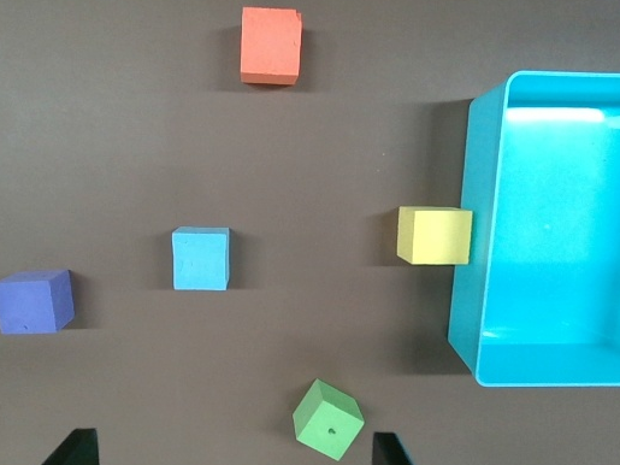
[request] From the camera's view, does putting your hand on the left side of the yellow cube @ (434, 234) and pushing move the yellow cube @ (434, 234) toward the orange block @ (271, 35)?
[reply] no
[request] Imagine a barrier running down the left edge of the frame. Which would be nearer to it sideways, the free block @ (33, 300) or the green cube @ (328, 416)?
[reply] the free block
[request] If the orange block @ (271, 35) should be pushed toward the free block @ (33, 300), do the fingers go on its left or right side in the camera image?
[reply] right
